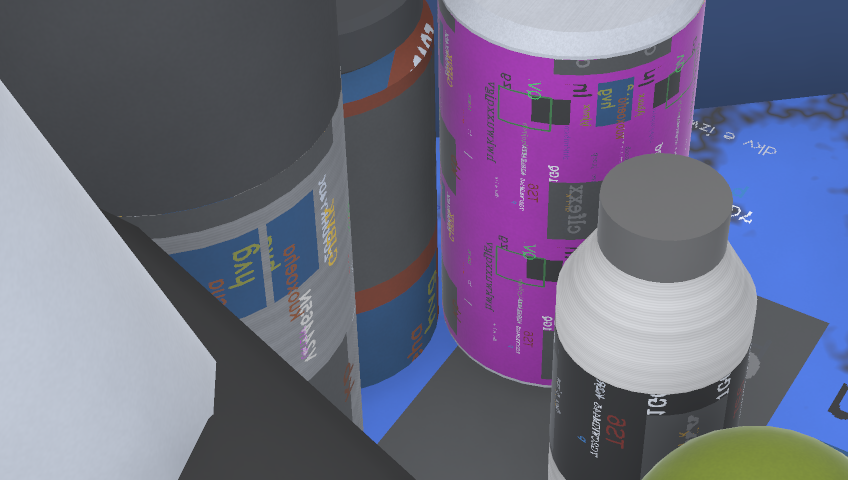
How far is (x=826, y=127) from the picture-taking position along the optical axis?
0.57 metres

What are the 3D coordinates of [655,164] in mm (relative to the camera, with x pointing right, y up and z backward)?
(54, 17, -405)

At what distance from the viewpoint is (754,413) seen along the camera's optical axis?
481 mm

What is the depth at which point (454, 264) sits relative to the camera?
476mm

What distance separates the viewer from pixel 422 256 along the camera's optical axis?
468 mm

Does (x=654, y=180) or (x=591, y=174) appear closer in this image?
(x=654, y=180)

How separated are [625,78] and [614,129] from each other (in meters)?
0.01

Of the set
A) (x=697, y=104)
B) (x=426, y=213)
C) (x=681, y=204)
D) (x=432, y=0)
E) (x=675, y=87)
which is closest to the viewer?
(x=681, y=204)

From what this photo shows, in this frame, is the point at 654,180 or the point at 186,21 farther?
the point at 654,180

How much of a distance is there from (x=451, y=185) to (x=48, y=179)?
249 mm

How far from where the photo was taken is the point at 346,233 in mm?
366

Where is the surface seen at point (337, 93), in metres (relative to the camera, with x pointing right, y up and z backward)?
(-0.017, 0.029, -0.342)

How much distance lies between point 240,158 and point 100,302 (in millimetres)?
99

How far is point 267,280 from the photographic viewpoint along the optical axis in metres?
0.34

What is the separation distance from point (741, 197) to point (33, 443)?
36.3 centimetres

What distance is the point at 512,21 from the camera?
1.344ft

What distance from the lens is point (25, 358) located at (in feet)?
0.69
